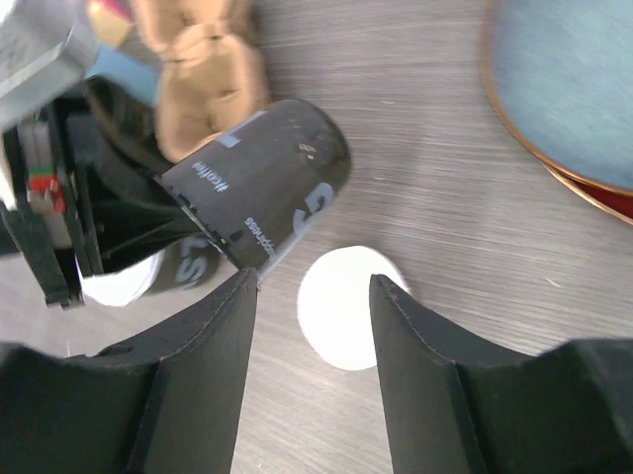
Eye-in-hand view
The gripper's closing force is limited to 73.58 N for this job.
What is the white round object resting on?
A grey wood-grain surface
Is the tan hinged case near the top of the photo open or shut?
The tan case is open.
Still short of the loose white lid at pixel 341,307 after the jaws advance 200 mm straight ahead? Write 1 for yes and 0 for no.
0
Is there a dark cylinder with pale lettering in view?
Yes, there is.
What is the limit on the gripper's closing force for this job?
The closing force is limited to 73.58 N.
